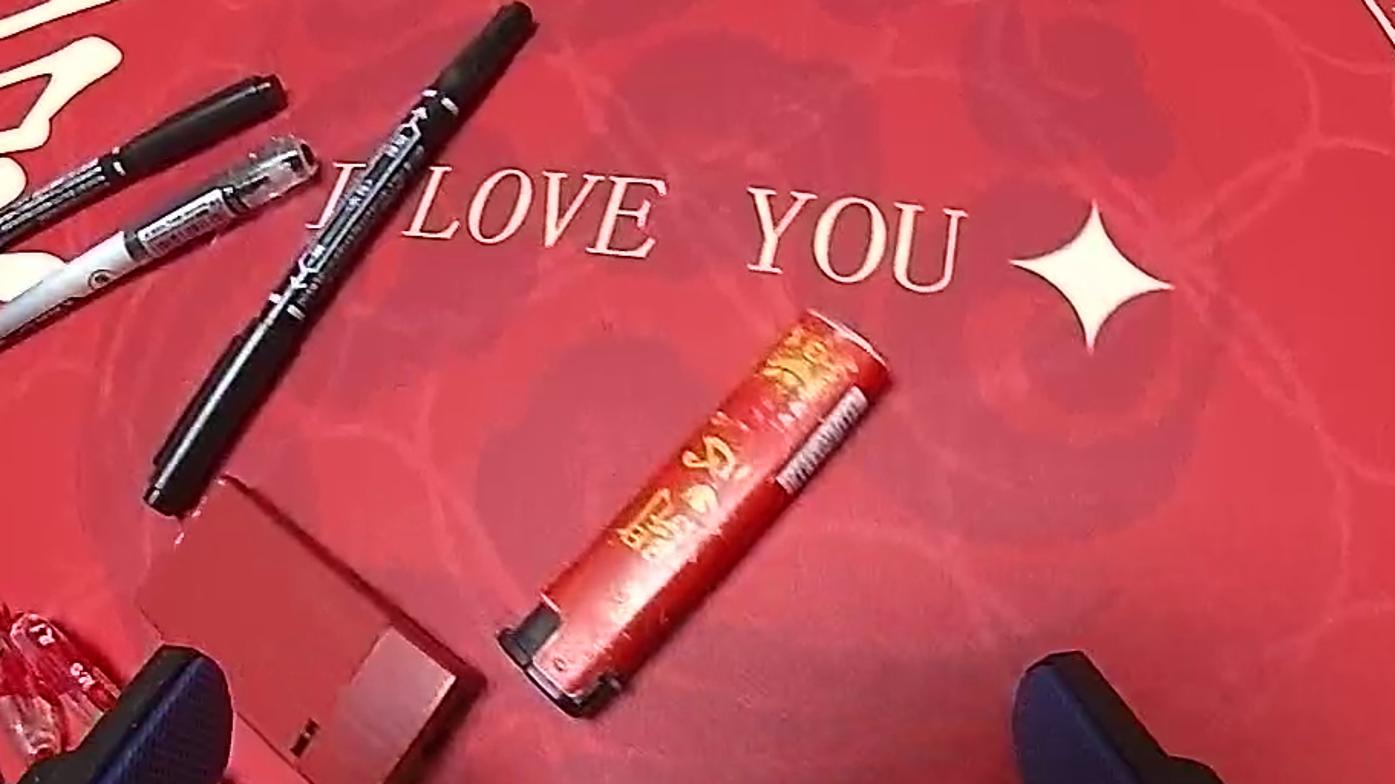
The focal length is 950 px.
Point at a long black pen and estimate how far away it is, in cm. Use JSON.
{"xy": [253, 363], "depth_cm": 19.1}
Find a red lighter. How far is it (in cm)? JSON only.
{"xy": [772, 432], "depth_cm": 15.2}
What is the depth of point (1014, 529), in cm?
14.4
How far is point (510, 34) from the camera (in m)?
0.21
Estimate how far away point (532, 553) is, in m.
0.17
